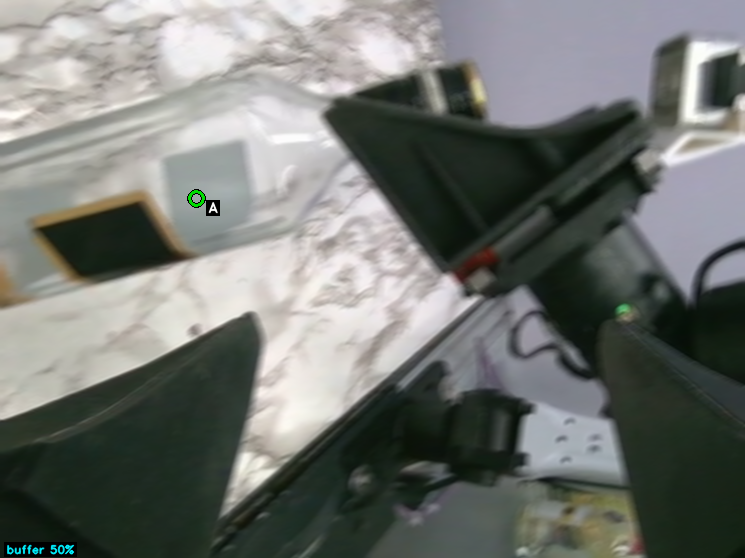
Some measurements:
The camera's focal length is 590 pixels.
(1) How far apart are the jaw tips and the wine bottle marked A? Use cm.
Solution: Close to 11.6 centimeters.
